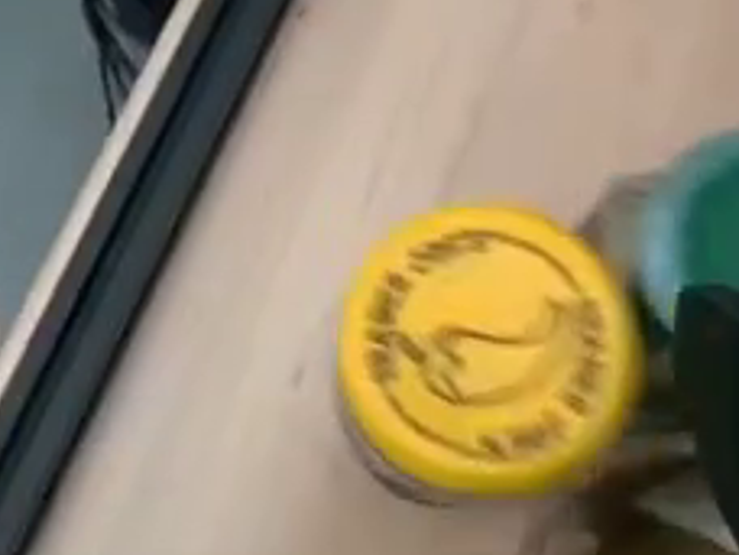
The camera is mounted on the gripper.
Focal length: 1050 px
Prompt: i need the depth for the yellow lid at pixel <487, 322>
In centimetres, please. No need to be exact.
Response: Around 17 cm.

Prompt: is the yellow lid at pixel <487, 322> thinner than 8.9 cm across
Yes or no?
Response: Yes.

